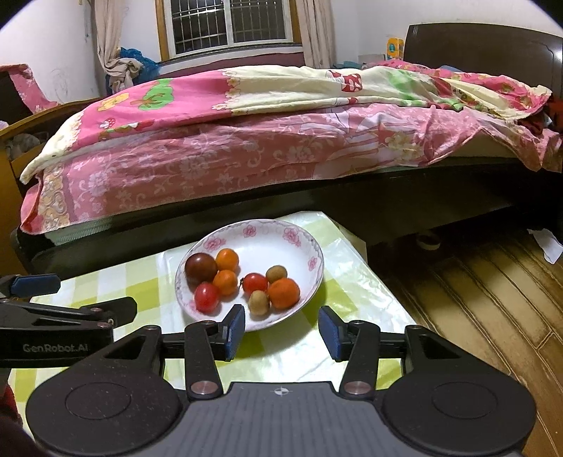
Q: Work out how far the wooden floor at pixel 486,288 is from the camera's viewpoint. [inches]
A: 23.6 inches
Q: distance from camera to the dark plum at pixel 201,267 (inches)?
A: 12.0 inches
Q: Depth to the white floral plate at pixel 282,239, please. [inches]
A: 14.4 inches
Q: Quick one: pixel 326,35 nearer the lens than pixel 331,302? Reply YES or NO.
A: NO
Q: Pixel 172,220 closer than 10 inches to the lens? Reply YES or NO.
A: NO
